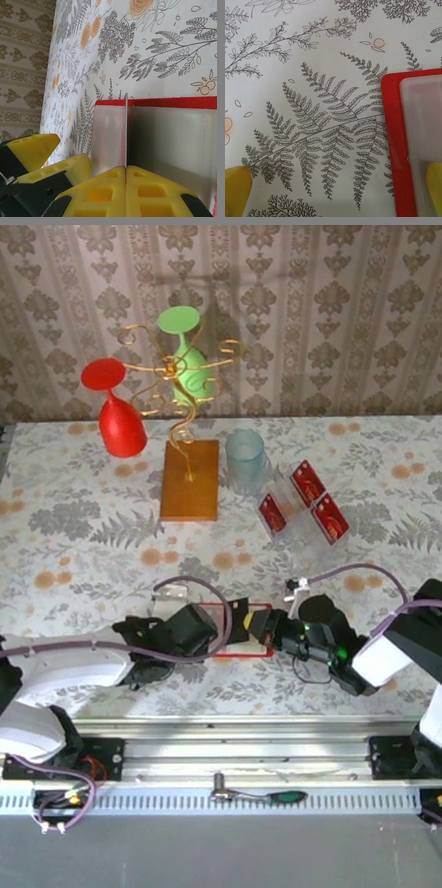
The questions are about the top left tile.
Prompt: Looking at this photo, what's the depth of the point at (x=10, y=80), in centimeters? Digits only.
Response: 62.3

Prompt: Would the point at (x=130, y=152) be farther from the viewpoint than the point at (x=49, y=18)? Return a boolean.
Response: False

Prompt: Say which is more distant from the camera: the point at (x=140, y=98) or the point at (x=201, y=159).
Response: point at (x=140, y=98)

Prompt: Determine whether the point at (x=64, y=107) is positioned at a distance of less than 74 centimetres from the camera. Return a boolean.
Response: True

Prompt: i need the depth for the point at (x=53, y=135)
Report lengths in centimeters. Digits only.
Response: 25.8

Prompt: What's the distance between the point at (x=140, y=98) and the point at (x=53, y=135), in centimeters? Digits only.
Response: 16.5

